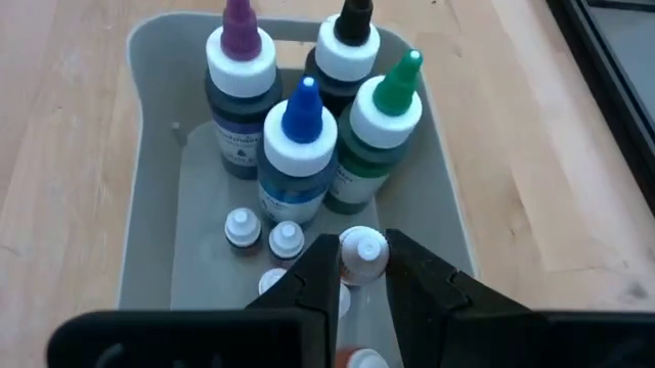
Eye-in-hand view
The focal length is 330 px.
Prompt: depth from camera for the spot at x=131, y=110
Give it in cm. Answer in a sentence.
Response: Looking through the camera, the spot at x=131, y=110 is about 21.8 centimeters away.

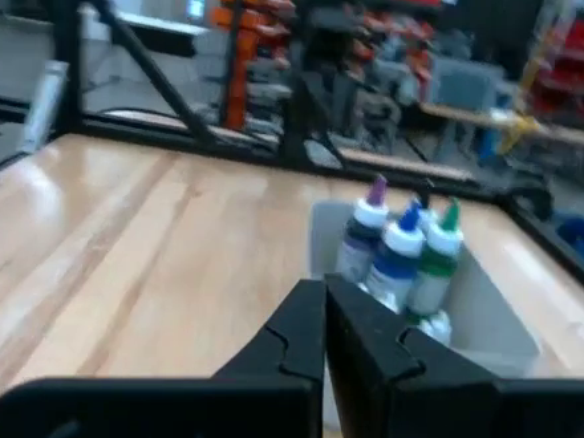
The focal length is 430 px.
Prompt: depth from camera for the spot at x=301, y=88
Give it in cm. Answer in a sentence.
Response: Looking through the camera, the spot at x=301, y=88 is about 48.3 centimeters away.

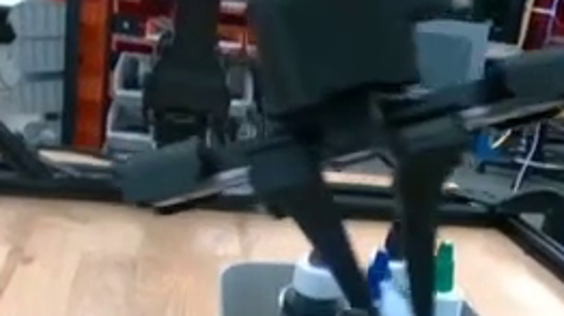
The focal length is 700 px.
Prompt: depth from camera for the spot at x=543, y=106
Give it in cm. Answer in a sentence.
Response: Looking through the camera, the spot at x=543, y=106 is about 26.3 centimeters away.

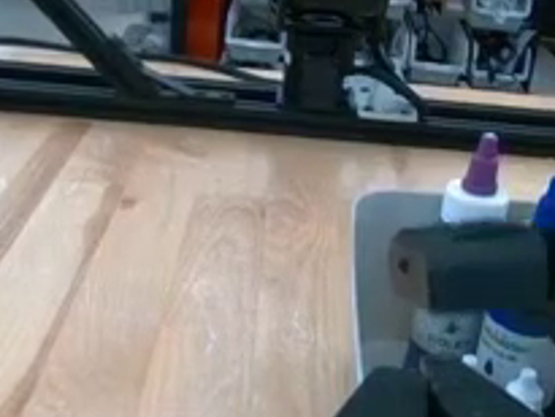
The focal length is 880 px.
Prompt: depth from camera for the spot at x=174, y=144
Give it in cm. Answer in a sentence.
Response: Looking through the camera, the spot at x=174, y=144 is about 66.5 centimeters away.

